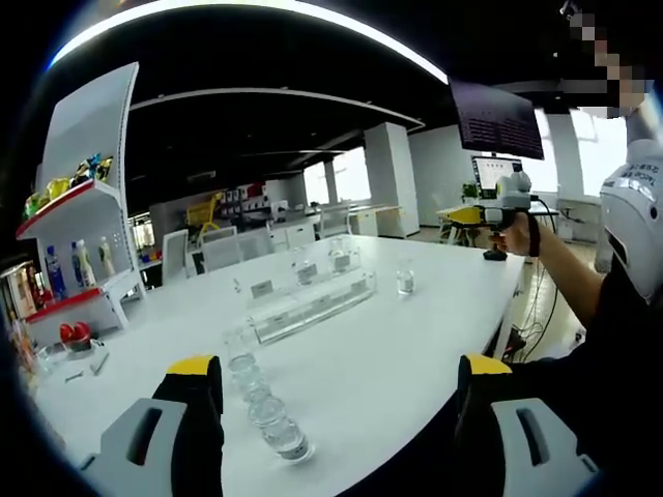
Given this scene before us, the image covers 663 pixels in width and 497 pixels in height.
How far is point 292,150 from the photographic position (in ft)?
16.843

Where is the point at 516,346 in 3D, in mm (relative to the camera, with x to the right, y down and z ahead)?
(1134, 595, 961)

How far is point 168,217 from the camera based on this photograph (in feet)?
13.834

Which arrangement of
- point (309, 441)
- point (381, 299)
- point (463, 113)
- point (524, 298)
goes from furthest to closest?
point (524, 298) > point (463, 113) > point (381, 299) > point (309, 441)

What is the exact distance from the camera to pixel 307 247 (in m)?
1.333

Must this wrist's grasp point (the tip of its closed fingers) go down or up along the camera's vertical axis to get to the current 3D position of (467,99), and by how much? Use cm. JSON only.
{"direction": "up", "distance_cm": 73.4}

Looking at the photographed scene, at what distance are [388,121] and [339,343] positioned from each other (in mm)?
5008

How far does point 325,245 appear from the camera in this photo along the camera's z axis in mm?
1305

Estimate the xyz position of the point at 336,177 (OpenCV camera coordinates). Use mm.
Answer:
(-60, -1965, 5501)

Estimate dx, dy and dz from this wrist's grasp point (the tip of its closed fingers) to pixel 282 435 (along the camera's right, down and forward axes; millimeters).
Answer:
(-53, 130, 32)

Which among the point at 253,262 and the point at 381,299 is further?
the point at 253,262

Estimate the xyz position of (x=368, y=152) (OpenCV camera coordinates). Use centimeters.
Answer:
(68.0, -229.0, 462.9)

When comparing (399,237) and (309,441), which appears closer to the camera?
(309,441)

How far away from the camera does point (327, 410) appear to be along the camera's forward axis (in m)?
0.244

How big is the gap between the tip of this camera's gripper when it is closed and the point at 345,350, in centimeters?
28.0

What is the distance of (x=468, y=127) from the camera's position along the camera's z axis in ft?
2.318

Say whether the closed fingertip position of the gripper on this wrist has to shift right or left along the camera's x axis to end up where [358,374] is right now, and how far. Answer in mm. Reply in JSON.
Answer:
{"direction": "right", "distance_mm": 35}

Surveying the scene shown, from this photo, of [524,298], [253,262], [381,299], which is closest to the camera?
[381,299]

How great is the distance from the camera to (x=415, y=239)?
419.0cm

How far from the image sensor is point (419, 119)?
4.129 metres

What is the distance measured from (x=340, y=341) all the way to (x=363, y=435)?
0.705 ft

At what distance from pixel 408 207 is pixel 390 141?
1497 millimetres

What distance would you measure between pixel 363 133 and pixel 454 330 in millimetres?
5350

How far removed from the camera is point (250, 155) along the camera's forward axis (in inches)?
183.93

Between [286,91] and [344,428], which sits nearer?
[344,428]

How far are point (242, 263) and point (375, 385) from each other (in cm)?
110.3

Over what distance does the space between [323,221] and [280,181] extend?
3.111m
